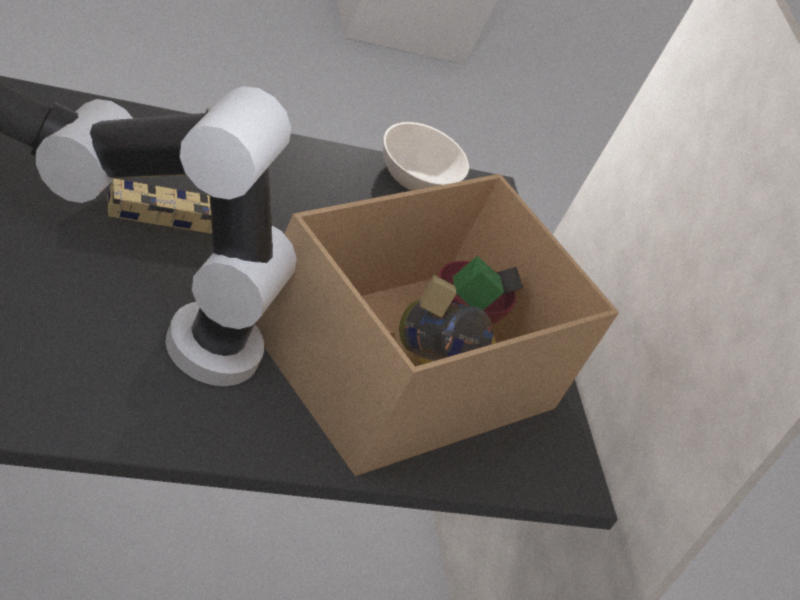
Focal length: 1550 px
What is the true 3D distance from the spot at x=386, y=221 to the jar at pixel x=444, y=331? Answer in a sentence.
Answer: A string stretched from the spot at x=386, y=221 to the jar at pixel x=444, y=331 would measure 0.20 m.
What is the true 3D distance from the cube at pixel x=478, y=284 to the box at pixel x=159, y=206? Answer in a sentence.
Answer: A string stretched from the cube at pixel x=478, y=284 to the box at pixel x=159, y=206 would measure 0.50 m.
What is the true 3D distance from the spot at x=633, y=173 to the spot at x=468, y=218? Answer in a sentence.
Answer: A string stretched from the spot at x=633, y=173 to the spot at x=468, y=218 would measure 0.40 m.
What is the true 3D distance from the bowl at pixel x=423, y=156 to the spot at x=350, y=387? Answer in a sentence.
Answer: A string stretched from the bowl at pixel x=423, y=156 to the spot at x=350, y=387 would measure 0.71 m.
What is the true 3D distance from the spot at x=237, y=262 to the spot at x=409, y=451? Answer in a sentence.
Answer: A string stretched from the spot at x=237, y=262 to the spot at x=409, y=451 would measure 0.38 m.
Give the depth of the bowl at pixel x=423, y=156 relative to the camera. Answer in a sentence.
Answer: The distance from the camera to the bowl at pixel x=423, y=156 is 2.70 m.
